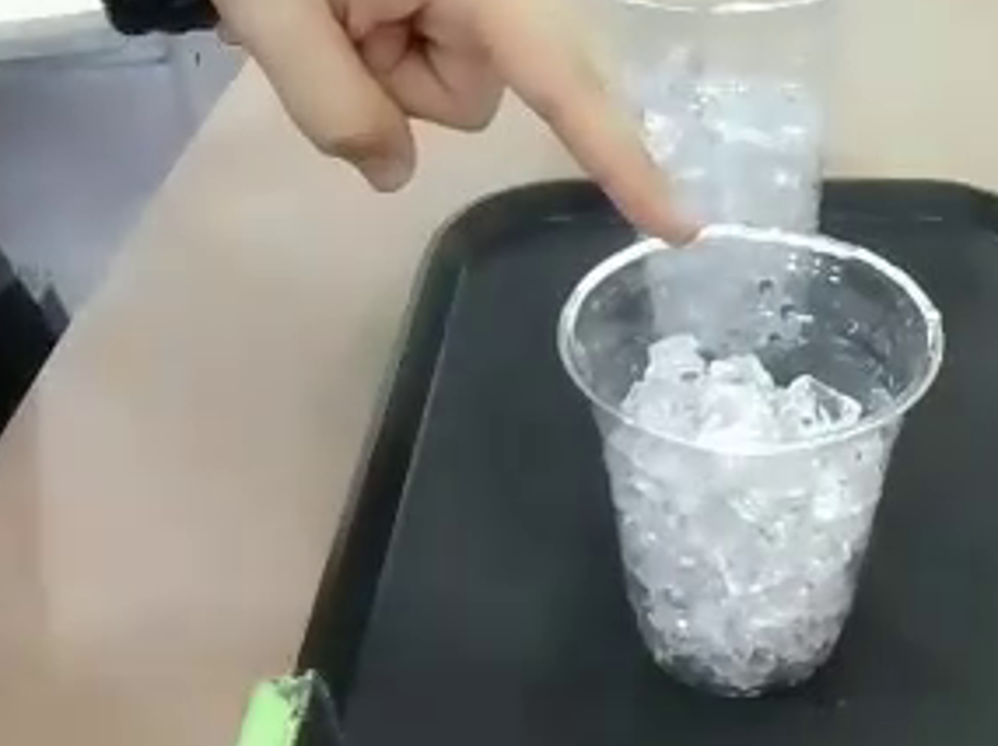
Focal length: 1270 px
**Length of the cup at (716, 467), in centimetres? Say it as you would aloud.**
Twelve centimetres

